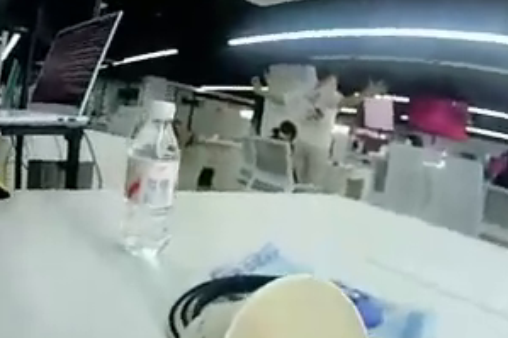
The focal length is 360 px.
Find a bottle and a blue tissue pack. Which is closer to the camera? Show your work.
Bottle: at (153, 145), depth ≈ 38.7 cm
Blue tissue pack: at (400, 332), depth ≈ 26.7 cm
Depths: 26.7 < 38.7
Answer: blue tissue pack
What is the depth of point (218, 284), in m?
0.327
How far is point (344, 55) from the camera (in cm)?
492.5
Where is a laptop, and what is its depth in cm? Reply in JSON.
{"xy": [79, 51], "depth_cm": 75.3}
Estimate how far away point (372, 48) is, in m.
4.521
